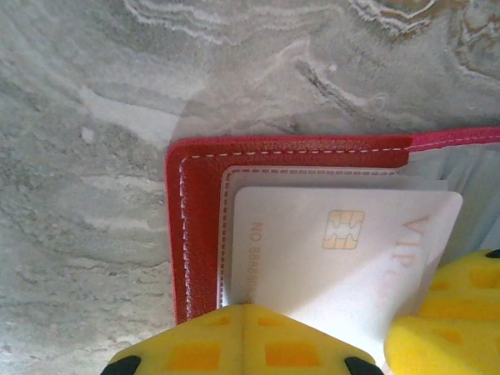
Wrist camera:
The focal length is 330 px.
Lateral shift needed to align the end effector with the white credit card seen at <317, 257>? Right: 2.0 cm.
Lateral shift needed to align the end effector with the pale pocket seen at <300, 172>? Right: 1.4 cm.
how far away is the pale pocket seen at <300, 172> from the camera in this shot 7.8 cm.
